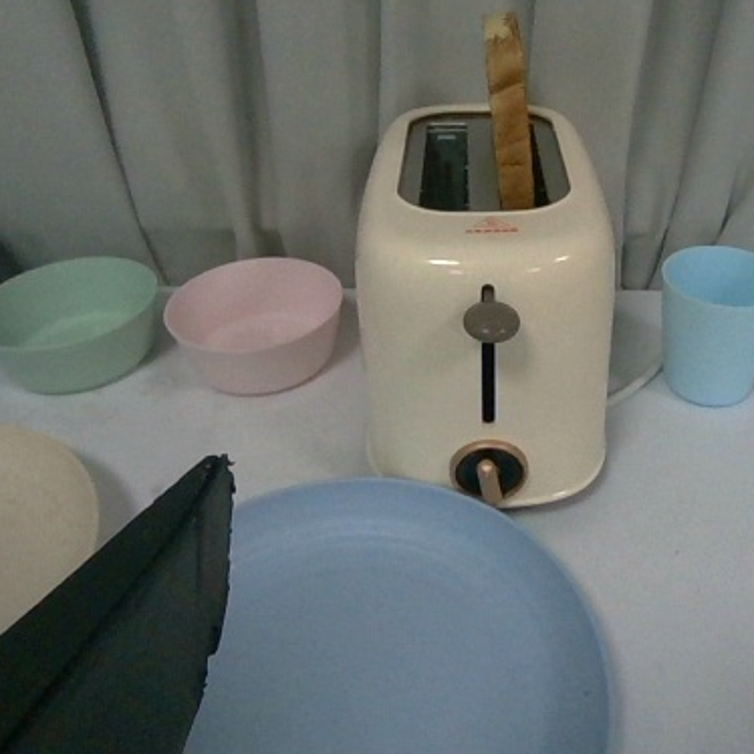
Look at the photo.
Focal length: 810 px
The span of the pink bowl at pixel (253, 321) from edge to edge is 11.4 centimetres.
